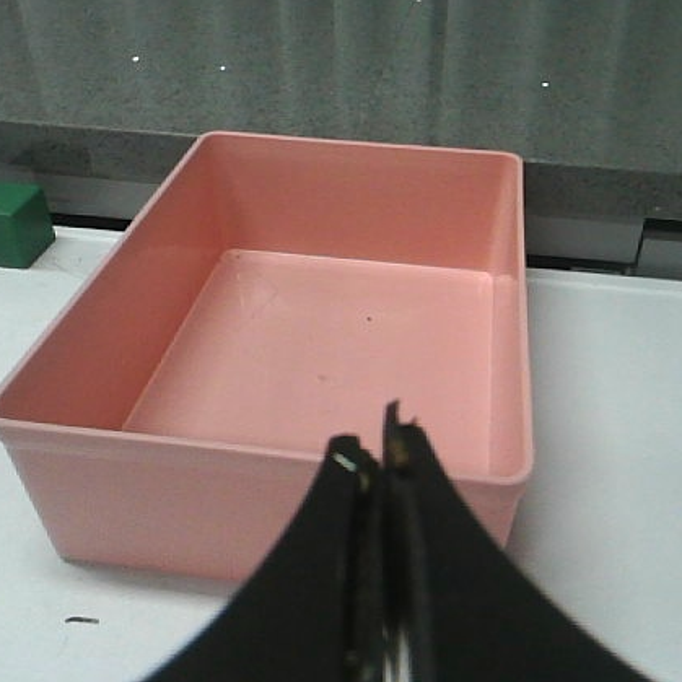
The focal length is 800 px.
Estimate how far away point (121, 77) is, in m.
0.720
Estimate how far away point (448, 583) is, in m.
0.076
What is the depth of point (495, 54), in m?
0.797
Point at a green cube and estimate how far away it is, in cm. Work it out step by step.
Location: (5, 228)
Opposite edges: (4, 183), (4, 266)
Size in the image = 266 − 183 = 83 px
Physical size ≈ 6.6 cm
Distance = focal length × physical size ÷ size in the image = 800 × 6.6 ÷ 83 = 63.6 cm
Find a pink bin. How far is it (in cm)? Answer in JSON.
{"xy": [301, 284], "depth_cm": 60.7}
